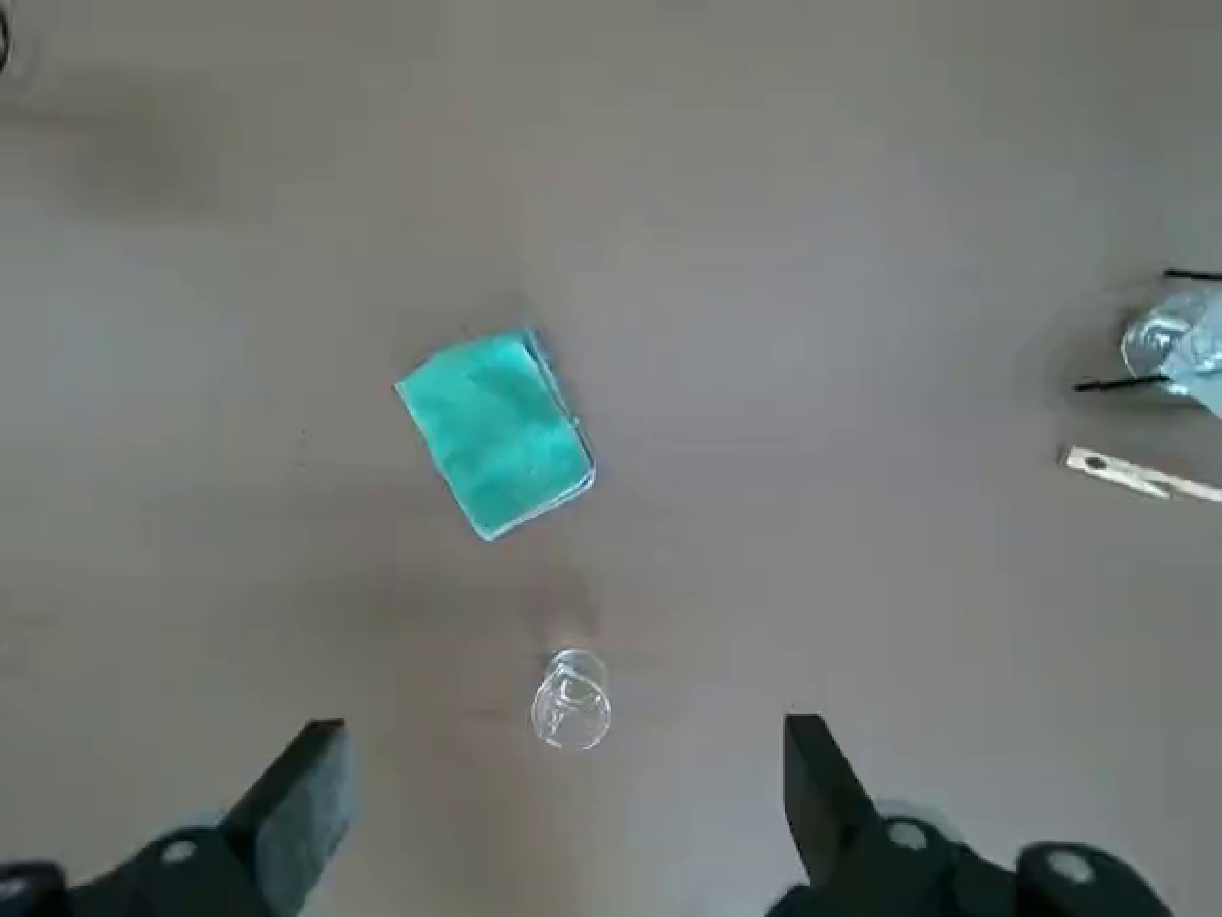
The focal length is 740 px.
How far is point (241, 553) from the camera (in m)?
0.62
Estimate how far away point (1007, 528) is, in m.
0.61
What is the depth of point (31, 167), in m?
0.59
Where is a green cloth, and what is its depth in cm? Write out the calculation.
Location: (489, 411)
Edge pixels: (456, 344), (541, 513)
Size in the image = sqrt((541 - 456)^2 + (513 - 344)^2) = 189 px
Real size: about 15.0 cm
Depth = focal length * real size / size in the image = 740 * 15.0 / 189 = 58.7 cm
